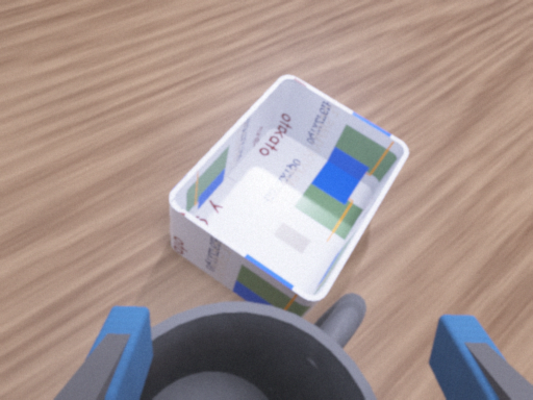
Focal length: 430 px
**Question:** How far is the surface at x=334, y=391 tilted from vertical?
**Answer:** About 0 degrees.

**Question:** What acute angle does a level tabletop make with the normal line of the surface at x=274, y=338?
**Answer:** About 0 degrees.

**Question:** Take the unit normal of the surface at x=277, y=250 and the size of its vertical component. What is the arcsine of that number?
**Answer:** About 90 degrees.

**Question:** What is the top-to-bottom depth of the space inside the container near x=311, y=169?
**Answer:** About 5 centimetres.

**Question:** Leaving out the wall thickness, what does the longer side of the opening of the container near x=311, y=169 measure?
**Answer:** About 11 centimetres.

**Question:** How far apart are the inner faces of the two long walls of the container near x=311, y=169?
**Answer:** About 8 centimetres.

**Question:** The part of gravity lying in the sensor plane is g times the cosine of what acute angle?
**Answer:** About 58 degrees.

